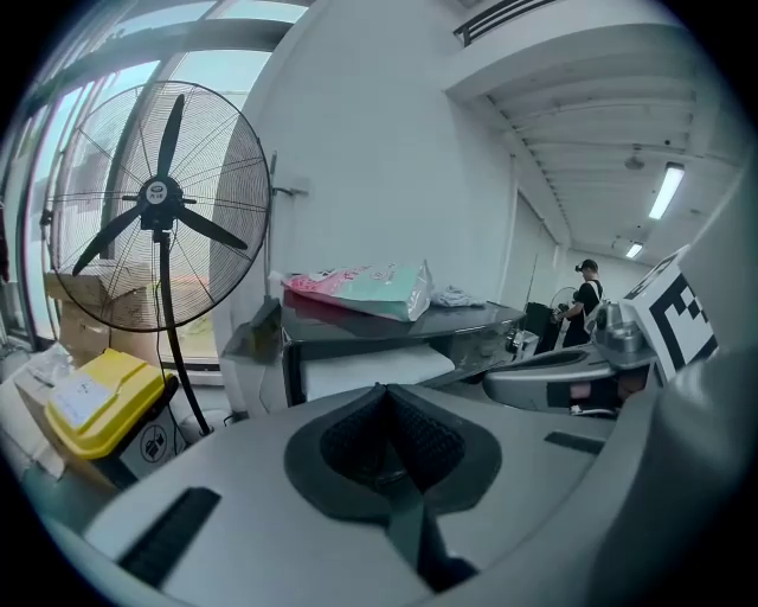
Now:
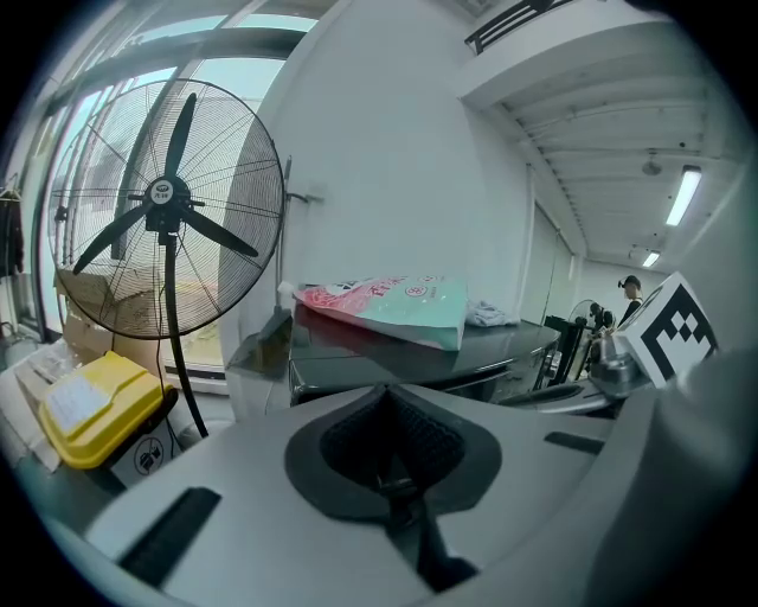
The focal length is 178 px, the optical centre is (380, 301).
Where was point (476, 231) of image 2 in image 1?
[457, 221]
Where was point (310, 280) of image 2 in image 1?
[296, 269]
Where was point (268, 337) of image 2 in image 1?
[259, 324]
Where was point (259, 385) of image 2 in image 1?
[253, 371]
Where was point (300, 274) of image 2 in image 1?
[287, 264]
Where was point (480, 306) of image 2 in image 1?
[448, 289]
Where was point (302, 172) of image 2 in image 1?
[288, 167]
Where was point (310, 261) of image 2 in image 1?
[297, 252]
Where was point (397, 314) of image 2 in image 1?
[363, 293]
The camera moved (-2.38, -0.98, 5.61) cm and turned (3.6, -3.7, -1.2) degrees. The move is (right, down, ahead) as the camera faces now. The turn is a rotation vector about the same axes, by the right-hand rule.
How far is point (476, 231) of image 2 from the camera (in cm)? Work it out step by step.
In image 1: (457, 221)
Lens distortion: too large to triangulate
Depth ≈ 112.2 cm
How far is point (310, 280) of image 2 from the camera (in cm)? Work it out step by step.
In image 1: (296, 269)
Lens distortion: small
Corrected for the turn = (296, 269) rotated by (-3.6, 3.7, 1.2) degrees = (311, 280)
Disparity in x = 311 − 310 = 1 px, too small to triangulate
Depth ≈ 74.7 cm
